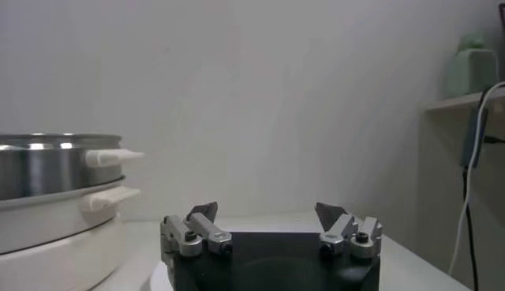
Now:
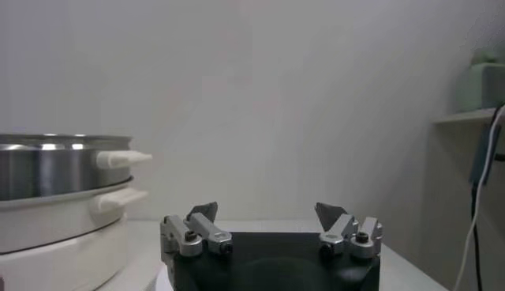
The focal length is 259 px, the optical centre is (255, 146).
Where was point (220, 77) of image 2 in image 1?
[210, 74]
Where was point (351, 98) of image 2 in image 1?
[341, 89]
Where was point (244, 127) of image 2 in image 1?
[236, 123]
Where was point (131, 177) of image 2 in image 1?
[123, 176]
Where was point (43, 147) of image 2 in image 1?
[31, 147]
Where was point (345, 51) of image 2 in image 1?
[333, 42]
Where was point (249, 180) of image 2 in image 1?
[244, 175]
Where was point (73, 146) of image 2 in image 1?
[62, 145]
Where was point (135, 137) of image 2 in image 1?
[125, 136]
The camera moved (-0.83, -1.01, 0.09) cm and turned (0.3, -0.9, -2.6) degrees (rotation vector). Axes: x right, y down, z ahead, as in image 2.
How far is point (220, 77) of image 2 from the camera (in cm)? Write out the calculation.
Same point in image 1: (210, 74)
Lens distortion: small
Without the rotation = (210, 74) rotated by (-0.3, 0.9, 2.6) degrees = (218, 74)
Parallax in y = 74 - 77 = -3 px, too small to triangulate
Estimated depth ~ 71.6 cm
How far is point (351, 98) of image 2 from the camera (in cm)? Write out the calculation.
Same point in image 1: (341, 89)
Lens distortion: small
Without the rotation = (341, 89) rotated by (-0.3, 0.9, 2.6) degrees = (348, 94)
Parallax in y = 94 - 98 = -4 px, too small to triangulate
Estimated depth ~ 75.2 cm
